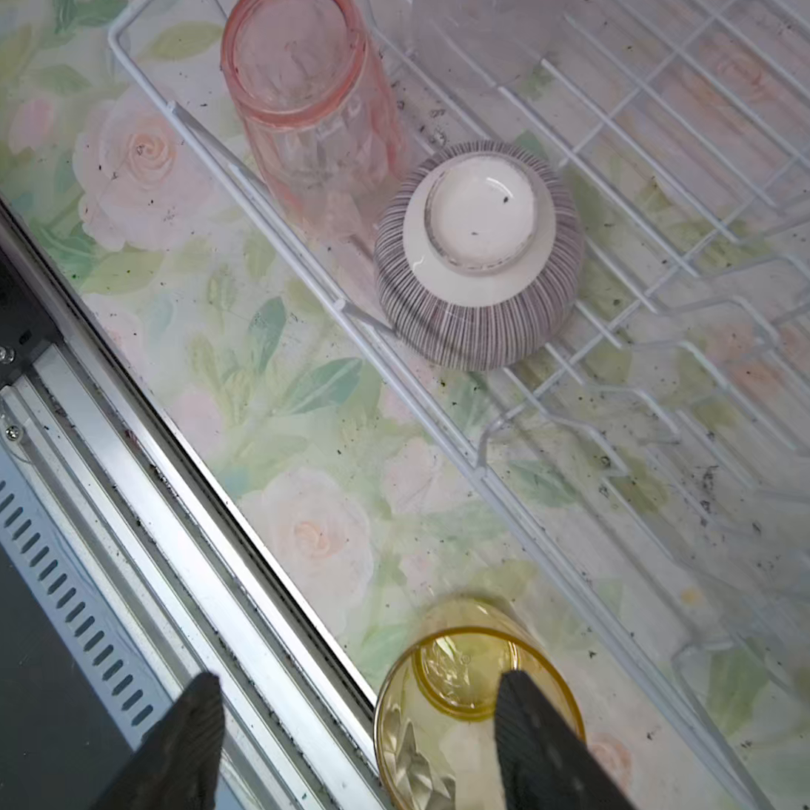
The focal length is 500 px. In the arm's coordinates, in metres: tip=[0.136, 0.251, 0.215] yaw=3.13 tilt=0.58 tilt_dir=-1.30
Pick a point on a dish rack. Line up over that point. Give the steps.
Dish rack: pixel (795, 412)
Where the gripper would land: (416, 535)
Gap right in the picture ≈ 0.204 m
Gap up in the picture ≈ 0.065 m
Picture right, in the arm's axes = (cos(yaw), sin(yaw)) = (cos(3.13), sin(3.13)) = (-1.000, 0.012)
Picture up, in the arm's axes = (-sin(yaw), cos(yaw)) = (-0.012, -1.000)
Move = gap right × picture right + gap up × picture up = 0.204 × (-1.000, 0.012) + 0.065 × (-0.012, -1.000) = (-0.205, -0.063) m
New position = tip + move = (0.136, 0.251) + (-0.205, -0.063) = (-0.069, 0.188) m
Length of the move = √((-0.205)² + (-0.063)²) = 0.214 m
Lined up to begin with (within 0.02 m)? 0.214 ≥ 0.02, so no
